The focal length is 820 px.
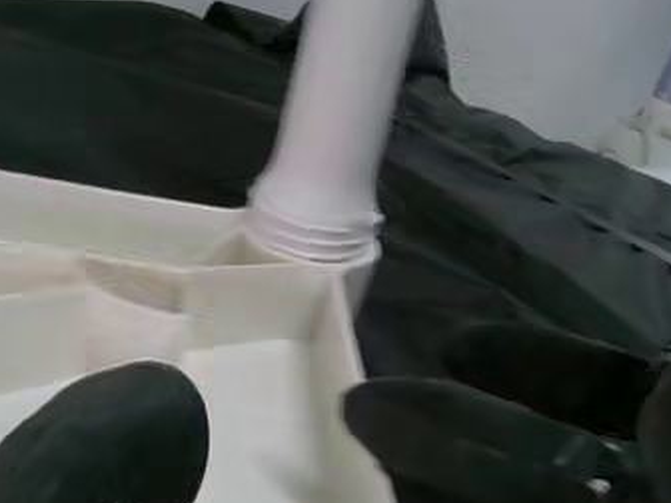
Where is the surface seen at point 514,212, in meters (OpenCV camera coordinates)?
(0.095, -0.020, 0.434)

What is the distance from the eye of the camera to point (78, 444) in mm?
72

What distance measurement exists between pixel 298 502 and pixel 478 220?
23.4 cm

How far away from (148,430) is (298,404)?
0.489 ft

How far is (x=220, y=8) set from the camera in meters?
0.59

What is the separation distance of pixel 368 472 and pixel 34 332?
0.09 meters

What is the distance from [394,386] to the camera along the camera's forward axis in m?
0.17

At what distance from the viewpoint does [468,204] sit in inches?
16.59

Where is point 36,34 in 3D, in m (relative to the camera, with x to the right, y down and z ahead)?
(-0.165, -0.119, 0.470)

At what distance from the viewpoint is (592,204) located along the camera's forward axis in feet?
1.64

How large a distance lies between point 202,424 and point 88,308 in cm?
12.8

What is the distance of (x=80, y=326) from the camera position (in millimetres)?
216

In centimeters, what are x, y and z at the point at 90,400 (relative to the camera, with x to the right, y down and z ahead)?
(-2.5, 1.5, 8.2)

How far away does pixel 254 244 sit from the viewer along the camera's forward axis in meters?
0.27

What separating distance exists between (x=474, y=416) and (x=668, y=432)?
7.7 centimetres

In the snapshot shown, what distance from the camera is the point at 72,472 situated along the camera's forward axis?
69 millimetres

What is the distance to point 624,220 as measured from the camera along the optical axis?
1.600 ft
